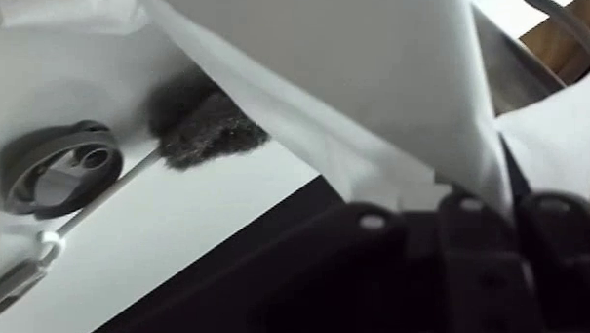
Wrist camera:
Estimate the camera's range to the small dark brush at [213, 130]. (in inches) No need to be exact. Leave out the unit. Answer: 22
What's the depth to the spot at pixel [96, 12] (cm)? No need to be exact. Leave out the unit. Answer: 40
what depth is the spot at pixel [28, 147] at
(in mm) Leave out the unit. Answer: 533
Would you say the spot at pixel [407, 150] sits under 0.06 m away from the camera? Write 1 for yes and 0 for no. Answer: 0
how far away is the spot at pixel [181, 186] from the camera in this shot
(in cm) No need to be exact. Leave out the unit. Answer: 65
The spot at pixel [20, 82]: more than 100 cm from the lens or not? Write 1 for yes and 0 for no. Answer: 0
